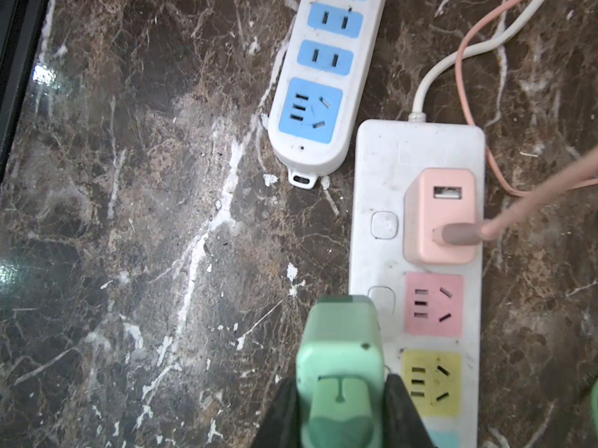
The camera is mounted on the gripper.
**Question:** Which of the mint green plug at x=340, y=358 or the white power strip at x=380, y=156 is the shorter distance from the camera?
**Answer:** Should be the mint green plug.

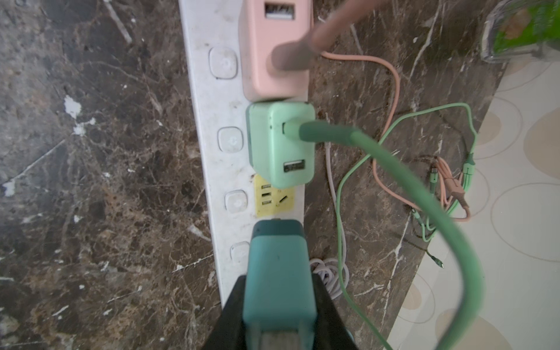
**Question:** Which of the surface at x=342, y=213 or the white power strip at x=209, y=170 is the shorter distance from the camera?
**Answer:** Should be the white power strip at x=209, y=170.

